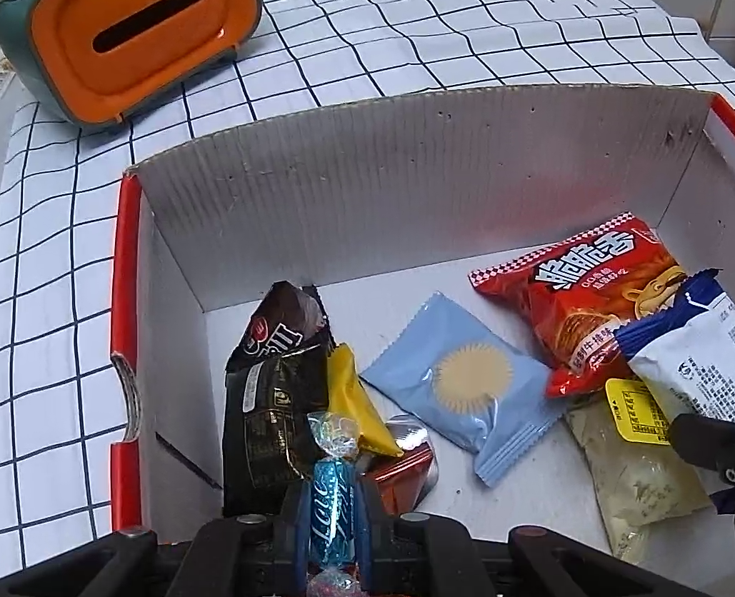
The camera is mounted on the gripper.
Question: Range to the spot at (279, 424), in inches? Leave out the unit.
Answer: 7.3

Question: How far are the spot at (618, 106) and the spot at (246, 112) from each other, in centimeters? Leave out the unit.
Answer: 26.2

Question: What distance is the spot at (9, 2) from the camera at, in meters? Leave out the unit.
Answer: 0.271

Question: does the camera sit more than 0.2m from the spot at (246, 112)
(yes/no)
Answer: yes

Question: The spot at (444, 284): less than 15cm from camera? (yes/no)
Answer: no

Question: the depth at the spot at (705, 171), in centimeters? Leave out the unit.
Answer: 23.4

